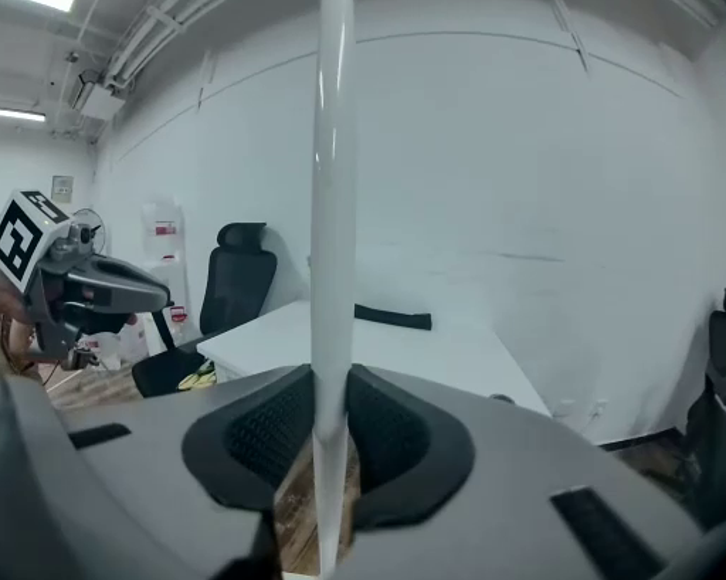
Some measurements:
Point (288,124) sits 88 cm from the camera.
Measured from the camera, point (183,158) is 113 cm away.
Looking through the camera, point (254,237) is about 96 cm away.
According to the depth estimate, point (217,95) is 94 cm from the camera.
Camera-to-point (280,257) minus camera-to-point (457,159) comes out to 31 cm.
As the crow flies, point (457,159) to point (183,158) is 187 cm.
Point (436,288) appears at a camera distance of 87 cm.
